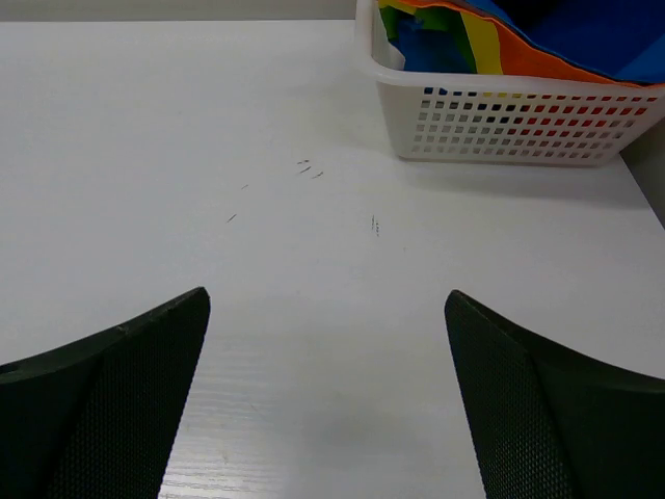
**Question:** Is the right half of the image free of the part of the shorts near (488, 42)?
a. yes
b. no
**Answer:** b. no

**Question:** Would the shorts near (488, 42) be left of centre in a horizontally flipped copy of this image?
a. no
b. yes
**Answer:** b. yes

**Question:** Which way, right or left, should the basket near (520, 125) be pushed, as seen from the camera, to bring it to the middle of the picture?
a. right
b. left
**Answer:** b. left

